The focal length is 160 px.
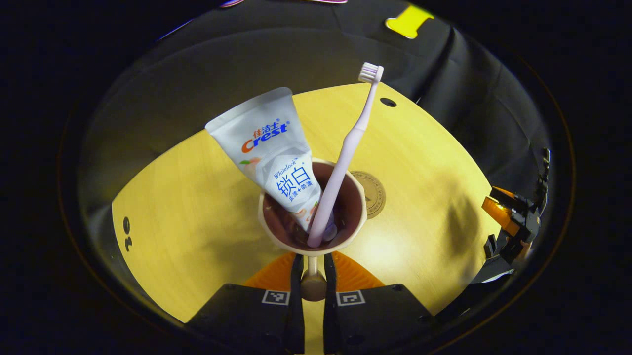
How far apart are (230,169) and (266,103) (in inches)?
8.13

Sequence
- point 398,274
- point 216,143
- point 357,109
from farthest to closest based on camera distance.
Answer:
point 357,109 > point 216,143 > point 398,274

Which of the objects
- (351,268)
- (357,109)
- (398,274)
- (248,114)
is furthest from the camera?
(357,109)

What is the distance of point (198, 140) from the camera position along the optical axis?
255mm

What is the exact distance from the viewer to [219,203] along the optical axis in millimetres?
211

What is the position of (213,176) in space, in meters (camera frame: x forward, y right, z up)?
(0.228, -0.173, 0.009)

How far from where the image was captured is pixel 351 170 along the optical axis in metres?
0.263

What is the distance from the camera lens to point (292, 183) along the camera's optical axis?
9.4cm

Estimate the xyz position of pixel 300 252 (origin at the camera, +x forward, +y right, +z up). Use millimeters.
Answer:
(95, -9, -54)

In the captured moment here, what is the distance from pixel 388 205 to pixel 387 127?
212 millimetres

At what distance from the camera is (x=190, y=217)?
19.2 centimetres

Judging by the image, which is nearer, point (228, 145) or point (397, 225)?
point (228, 145)

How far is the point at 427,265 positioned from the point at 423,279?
0.034 metres

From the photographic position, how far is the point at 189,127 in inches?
9.10

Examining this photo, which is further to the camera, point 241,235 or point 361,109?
point 361,109

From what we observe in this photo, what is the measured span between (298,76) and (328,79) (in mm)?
98

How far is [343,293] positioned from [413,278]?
236mm

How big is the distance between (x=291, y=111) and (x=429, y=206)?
311mm

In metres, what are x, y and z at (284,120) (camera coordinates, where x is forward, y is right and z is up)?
(0.079, -0.017, 0.037)

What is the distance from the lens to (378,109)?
35.7 cm

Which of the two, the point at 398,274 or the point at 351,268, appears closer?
the point at 351,268

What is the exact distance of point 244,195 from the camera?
22.3 centimetres

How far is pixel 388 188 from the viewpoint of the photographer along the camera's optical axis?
0.256 metres
